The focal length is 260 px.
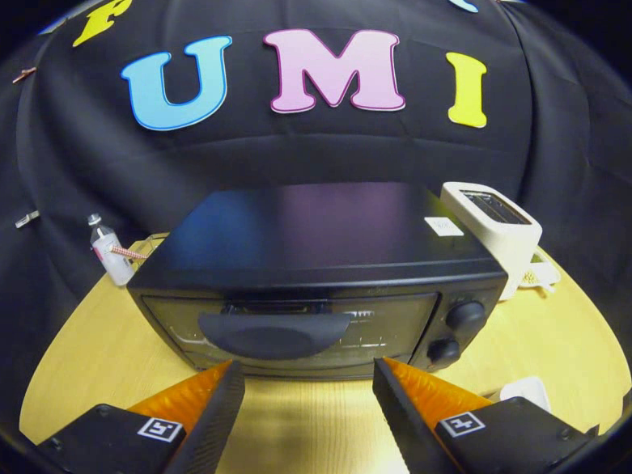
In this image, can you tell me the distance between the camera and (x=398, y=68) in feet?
1.942

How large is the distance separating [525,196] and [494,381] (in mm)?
917

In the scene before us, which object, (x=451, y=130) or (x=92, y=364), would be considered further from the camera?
(x=451, y=130)

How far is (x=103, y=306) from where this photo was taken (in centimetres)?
39.6

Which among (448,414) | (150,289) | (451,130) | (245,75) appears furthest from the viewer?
(451,130)

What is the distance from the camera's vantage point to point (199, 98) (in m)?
0.609

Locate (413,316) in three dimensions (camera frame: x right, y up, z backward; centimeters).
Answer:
(7.5, -6.9, -18.5)

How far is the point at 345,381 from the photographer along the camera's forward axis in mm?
261

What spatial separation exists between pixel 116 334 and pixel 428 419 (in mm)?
481

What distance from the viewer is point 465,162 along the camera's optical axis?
2.463ft

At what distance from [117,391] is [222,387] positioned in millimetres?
312

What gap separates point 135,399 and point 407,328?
35.4 centimetres

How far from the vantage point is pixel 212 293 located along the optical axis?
174 mm

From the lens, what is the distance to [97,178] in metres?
0.640

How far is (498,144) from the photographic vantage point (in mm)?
717

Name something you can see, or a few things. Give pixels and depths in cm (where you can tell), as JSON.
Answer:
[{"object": "toaster oven", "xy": [317, 281], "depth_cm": 17.4}, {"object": "worktop", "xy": [305, 457]}]

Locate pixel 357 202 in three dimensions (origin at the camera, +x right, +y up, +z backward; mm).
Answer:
(47, 45, -297)

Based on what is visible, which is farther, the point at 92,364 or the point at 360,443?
the point at 92,364
